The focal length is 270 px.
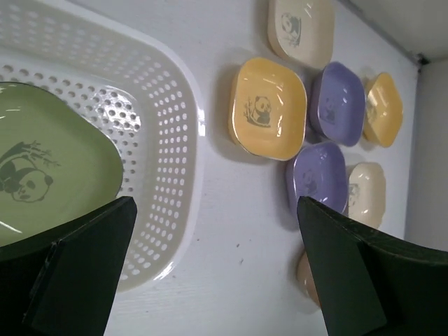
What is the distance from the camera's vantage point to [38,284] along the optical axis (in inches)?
2.92

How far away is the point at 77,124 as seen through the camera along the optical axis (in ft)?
0.934

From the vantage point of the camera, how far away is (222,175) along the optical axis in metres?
0.396

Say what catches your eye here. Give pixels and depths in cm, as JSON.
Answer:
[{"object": "green plate", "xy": [49, 175], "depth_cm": 27.3}, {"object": "plastic bin", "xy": [168, 140], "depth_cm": 29.6}]

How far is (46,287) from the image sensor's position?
0.077m

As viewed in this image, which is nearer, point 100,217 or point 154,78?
point 100,217

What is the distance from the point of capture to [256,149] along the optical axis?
419mm

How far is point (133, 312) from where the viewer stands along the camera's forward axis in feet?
1.082

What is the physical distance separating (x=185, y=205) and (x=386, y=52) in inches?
25.83

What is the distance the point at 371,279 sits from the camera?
2.99 inches

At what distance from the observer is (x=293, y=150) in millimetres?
437

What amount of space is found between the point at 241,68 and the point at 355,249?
32.7 centimetres

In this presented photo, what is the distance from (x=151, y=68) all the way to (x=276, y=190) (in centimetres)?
28.0

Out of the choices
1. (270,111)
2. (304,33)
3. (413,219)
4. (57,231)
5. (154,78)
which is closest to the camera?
(57,231)

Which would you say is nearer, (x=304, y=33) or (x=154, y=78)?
(x=154, y=78)

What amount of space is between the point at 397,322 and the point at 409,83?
33.15 inches

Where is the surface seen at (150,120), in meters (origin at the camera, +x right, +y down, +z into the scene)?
(-0.088, -0.059, 0.317)

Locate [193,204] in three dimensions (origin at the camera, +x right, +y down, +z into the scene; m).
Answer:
(-0.032, 0.032, 0.275)
